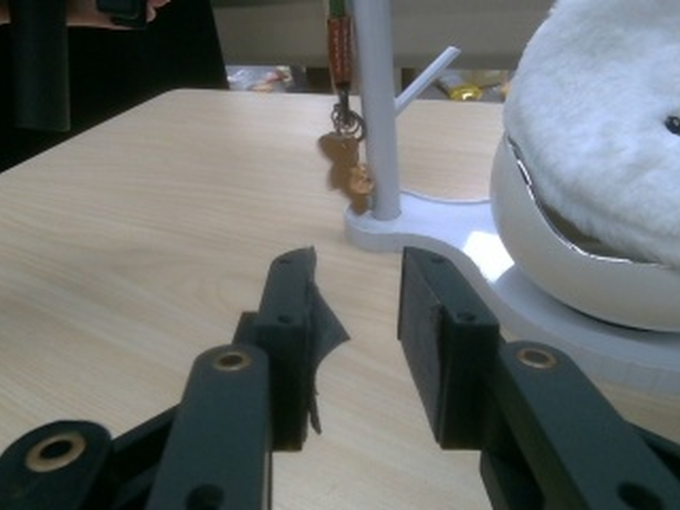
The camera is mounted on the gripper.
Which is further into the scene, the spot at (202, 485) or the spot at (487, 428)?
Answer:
When the spot at (202, 485) and the spot at (487, 428) are compared by camera distance, the farther is the spot at (487, 428).
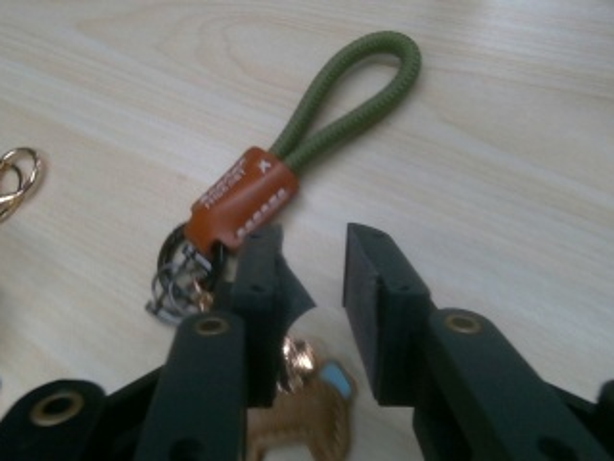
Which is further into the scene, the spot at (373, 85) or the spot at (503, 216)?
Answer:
When the spot at (373, 85) and the spot at (503, 216) are compared by camera distance, the farther is the spot at (373, 85).
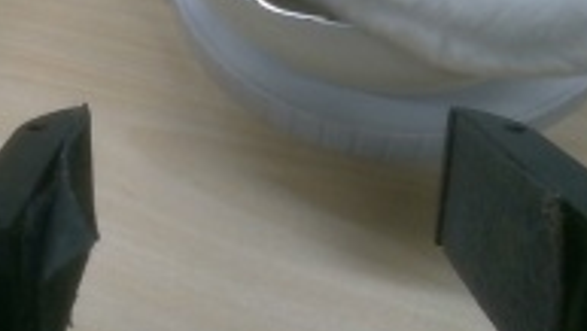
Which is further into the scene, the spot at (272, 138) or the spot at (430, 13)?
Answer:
When the spot at (272, 138) and the spot at (430, 13) are compared by camera distance, the farther is the spot at (272, 138).
